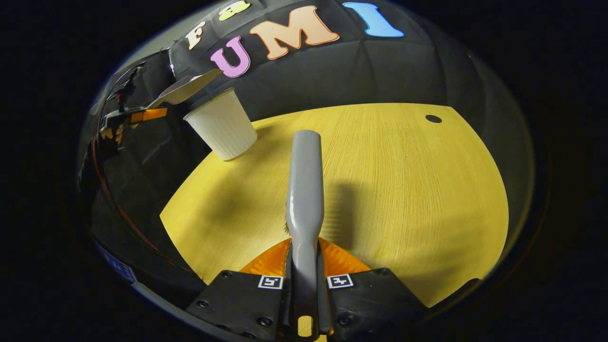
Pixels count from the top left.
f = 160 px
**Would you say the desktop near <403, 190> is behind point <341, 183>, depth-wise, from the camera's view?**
no

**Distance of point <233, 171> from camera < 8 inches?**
no

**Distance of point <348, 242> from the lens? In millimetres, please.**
160 millimetres

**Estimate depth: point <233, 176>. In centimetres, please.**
34.3 centimetres

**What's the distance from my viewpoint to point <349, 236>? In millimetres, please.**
165 millimetres

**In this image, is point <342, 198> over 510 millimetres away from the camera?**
no

